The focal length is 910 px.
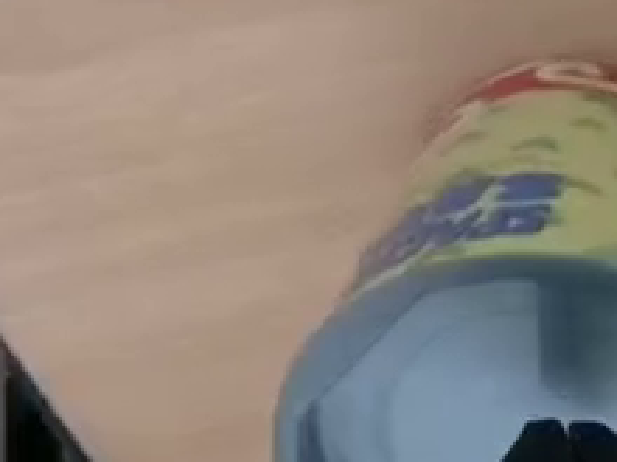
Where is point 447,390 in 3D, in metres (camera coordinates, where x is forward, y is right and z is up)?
(0.119, 0.019, -0.021)

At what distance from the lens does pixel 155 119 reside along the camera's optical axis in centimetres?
19.8

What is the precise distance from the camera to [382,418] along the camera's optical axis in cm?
12.1

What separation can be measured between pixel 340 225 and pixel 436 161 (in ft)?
0.178

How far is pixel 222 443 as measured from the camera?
231 millimetres

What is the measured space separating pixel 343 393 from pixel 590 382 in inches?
1.26

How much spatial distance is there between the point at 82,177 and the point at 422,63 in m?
0.079

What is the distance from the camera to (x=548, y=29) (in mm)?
166

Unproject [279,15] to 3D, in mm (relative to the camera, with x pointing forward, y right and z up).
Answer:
(180, -4, 41)

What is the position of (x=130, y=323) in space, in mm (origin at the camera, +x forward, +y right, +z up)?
(222, -40, -22)

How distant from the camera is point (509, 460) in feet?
0.290

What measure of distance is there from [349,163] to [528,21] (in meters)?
0.047

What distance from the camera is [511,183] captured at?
0.118 metres

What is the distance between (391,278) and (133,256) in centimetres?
11.9

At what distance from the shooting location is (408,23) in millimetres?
174

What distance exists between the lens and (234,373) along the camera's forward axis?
22.1cm

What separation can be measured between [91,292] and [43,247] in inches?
0.56

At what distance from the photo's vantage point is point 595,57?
0.165 meters
